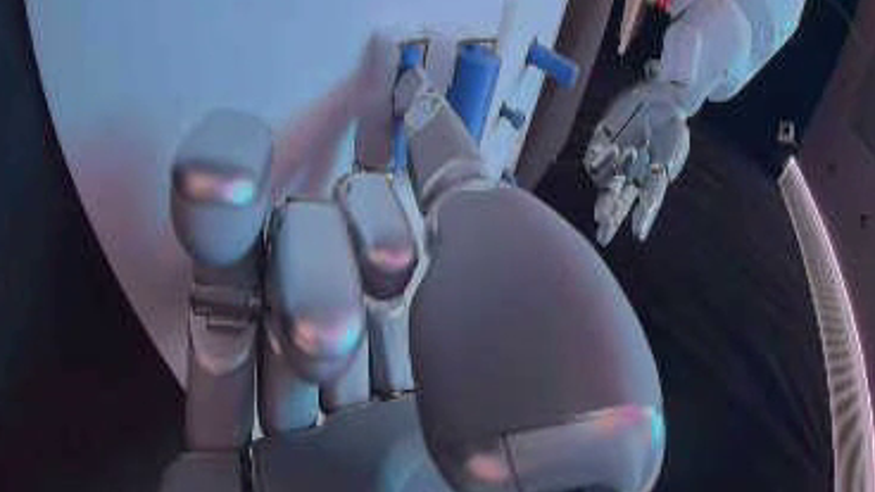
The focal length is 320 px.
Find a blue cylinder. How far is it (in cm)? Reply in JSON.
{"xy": [476, 67], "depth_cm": 15.4}
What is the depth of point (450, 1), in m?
0.156
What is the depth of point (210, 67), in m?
0.082
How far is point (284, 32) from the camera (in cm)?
9.7
